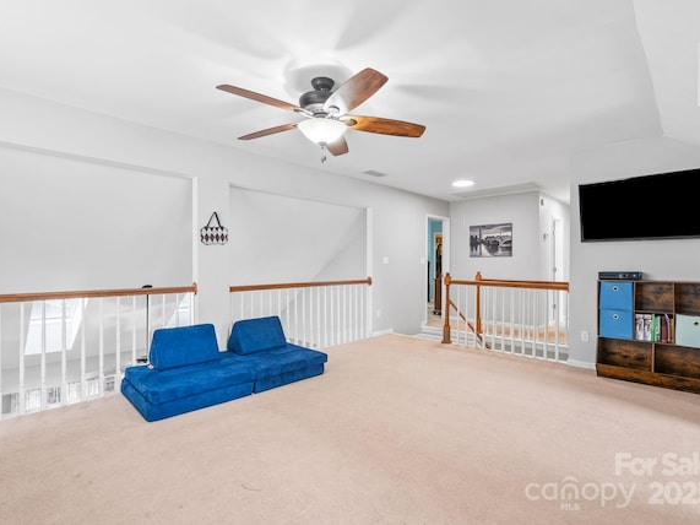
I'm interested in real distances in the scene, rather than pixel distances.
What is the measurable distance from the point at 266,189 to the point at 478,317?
3545mm

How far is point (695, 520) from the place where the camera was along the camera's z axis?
1.66 meters

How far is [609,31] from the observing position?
1.94 meters

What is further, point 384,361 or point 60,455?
point 384,361

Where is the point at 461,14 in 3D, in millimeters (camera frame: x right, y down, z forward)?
(561, -1251, 1810)

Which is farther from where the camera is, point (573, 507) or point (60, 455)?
point (60, 455)

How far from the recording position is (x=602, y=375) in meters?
3.71

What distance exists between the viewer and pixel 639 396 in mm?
3161

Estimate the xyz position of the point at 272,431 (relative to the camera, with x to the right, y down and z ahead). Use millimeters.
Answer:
(-535, 1167, 2483)

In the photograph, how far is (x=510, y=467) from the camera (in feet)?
6.72

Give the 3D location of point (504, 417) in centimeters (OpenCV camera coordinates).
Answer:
(117, 117, 272)

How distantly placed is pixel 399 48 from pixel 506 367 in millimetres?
3492

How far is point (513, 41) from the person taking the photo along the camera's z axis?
2.04 metres

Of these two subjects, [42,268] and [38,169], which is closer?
[38,169]

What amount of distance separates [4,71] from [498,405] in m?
4.35

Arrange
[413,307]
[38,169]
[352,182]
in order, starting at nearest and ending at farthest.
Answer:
1. [38,169]
2. [352,182]
3. [413,307]

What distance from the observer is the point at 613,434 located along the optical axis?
245cm

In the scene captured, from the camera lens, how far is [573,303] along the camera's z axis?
164 inches

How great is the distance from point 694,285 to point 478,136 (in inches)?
95.2

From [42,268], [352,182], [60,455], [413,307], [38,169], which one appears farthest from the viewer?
[413,307]

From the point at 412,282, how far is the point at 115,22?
545 cm

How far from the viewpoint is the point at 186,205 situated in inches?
164

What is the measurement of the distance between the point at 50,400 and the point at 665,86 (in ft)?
27.0
